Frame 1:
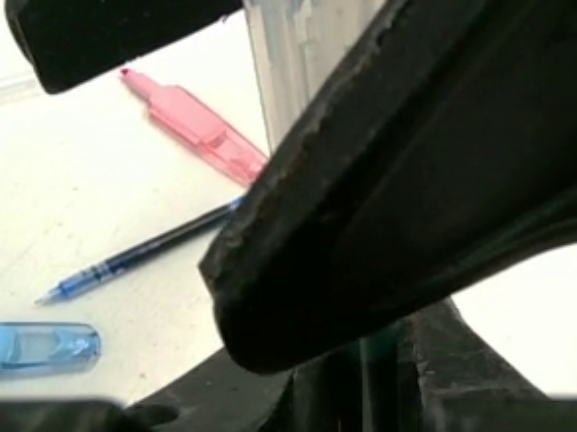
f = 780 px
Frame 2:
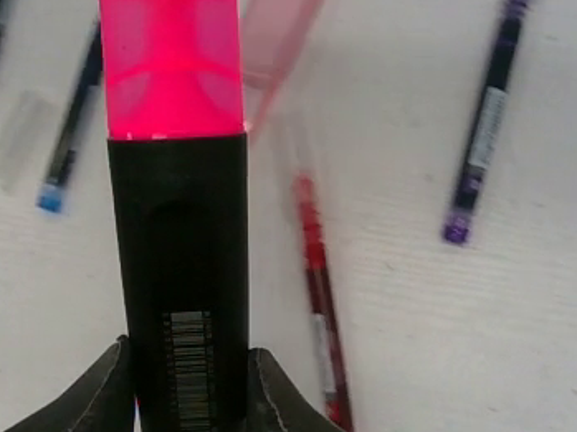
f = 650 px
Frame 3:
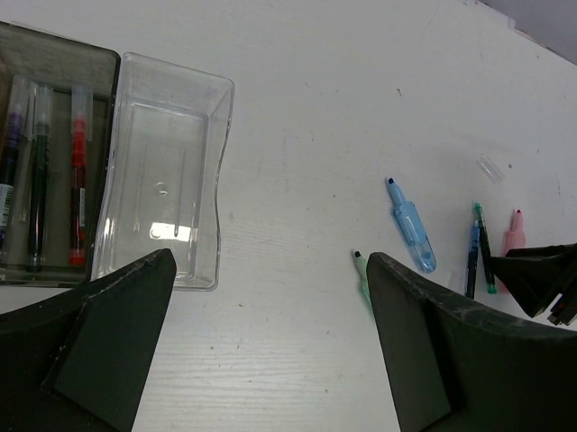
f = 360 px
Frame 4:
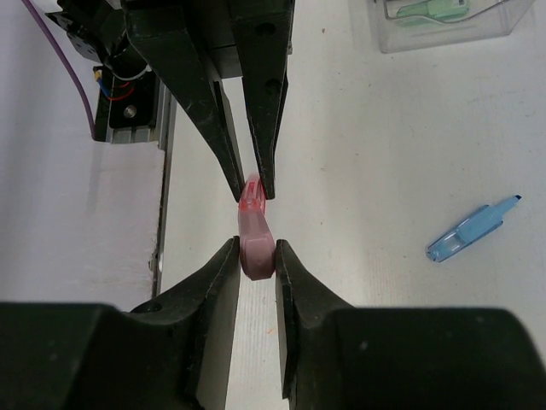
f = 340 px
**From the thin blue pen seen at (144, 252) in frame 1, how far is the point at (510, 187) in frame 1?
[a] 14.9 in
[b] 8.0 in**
a

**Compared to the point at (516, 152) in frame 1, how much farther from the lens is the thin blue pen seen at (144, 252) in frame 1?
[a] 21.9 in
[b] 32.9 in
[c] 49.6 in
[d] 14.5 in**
d

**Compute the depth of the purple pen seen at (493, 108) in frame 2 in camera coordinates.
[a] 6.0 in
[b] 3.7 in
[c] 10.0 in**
c

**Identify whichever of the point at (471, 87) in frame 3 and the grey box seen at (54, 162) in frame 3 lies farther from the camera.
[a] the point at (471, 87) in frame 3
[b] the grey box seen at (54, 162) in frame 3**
a

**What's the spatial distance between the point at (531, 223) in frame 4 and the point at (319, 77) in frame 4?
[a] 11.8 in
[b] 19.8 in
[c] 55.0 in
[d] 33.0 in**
a

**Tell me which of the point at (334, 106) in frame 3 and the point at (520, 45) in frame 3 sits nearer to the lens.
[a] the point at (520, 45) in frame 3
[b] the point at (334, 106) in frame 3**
b

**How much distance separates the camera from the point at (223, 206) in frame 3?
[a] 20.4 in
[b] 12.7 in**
b

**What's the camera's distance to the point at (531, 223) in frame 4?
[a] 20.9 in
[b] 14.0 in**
b

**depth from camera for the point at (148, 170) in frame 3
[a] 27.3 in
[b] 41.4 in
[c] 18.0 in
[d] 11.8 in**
d

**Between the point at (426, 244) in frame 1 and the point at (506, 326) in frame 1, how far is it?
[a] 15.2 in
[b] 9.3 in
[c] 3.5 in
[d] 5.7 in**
a

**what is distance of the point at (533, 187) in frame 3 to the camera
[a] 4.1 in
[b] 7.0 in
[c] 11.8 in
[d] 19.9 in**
d

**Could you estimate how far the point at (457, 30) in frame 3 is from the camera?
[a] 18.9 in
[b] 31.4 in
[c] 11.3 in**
a

